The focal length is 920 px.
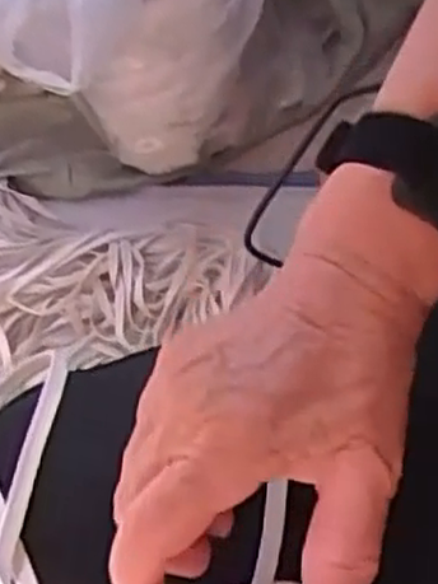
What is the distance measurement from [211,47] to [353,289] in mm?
628

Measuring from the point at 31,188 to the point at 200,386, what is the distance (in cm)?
66.9

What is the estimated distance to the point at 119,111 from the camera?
34.23 inches

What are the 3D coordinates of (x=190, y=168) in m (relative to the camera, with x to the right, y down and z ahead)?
(-0.028, -0.123, 0.906)

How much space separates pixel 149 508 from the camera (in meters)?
0.28

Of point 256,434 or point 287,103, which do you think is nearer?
point 256,434

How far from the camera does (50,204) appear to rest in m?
0.92

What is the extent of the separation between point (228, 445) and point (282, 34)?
814mm

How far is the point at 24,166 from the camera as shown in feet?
3.02

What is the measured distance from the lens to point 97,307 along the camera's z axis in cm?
81.4

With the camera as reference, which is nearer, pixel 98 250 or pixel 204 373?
pixel 204 373

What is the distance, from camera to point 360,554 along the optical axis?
284 mm

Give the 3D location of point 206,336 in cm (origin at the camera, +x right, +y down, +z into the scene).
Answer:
(-0.4, 1.5, 31.6)

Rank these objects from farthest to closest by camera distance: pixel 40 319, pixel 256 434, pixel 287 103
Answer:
pixel 287 103 → pixel 40 319 → pixel 256 434

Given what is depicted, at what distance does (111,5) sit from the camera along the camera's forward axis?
2.594ft

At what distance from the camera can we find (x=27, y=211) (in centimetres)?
90.2

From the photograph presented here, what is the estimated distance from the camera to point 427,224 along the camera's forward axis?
0.29m

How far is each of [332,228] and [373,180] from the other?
0.072 feet

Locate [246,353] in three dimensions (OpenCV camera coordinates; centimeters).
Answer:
(0.9, 1.9, 29.5)

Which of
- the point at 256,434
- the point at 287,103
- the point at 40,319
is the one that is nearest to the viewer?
the point at 256,434

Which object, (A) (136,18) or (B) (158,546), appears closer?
(B) (158,546)

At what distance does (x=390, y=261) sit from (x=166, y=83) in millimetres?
618

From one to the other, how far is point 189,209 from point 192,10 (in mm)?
203
